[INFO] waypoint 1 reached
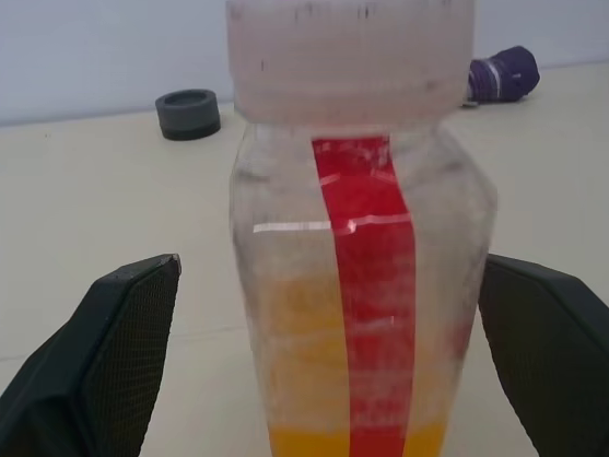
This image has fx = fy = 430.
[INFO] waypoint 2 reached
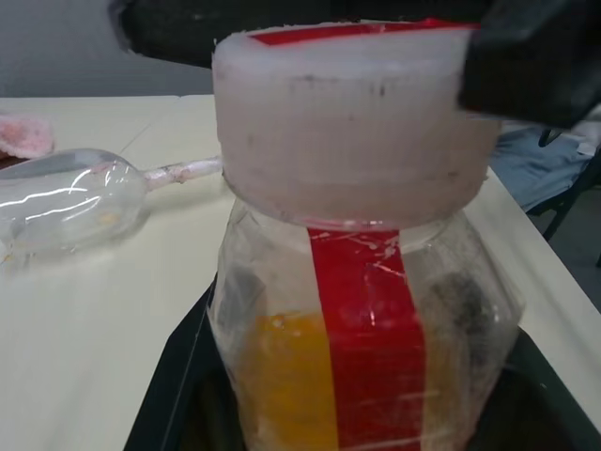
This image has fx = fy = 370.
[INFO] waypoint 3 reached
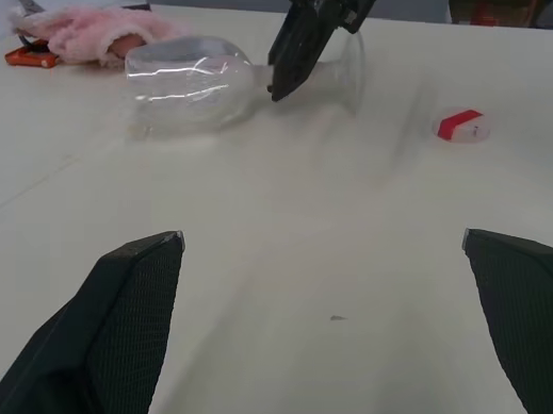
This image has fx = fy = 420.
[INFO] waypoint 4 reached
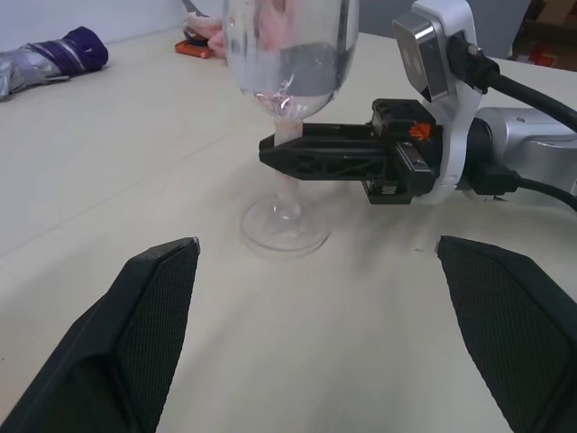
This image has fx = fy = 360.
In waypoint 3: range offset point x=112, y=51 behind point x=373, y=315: 11 inches.
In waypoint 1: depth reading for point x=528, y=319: 3 inches.
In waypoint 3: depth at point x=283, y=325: 7 inches.
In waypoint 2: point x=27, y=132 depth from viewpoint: 18 inches.
